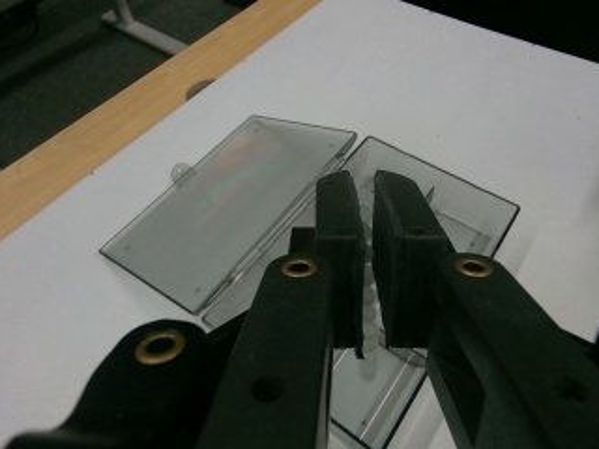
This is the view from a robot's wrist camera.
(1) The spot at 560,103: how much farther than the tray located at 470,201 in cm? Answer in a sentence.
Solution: Subtracting the depth of the tray located at 470,201 from that of the spot at 560,103 gives 9.0cm.
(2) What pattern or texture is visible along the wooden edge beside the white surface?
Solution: A light wood grain
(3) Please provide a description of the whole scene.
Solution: An open, translucent grey plastic case rests on a white surface with a light wooden edge along one side. The black fingers of a gripper, fitted with brass-coloured rings, extend over the case from the bottom of the view. A dark floor and part of a pale metal leg are visible in the background.
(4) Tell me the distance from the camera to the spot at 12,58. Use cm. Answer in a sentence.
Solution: The picture puts the spot at 12,58 at a depth of 164.6cm.
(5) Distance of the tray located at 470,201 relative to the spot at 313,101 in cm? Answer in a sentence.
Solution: Measured in 3D, the distance from the spot at 313,101 to the tray located at 470,201 is 19.5cm.
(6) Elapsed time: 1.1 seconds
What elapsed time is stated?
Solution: The stated elapsed time is 1.1 seconds.
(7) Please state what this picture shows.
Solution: The picture shows a black robotic gripper positioned above an open, transparent grey plastic case on a white surface.
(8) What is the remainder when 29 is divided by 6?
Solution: The remainder is five
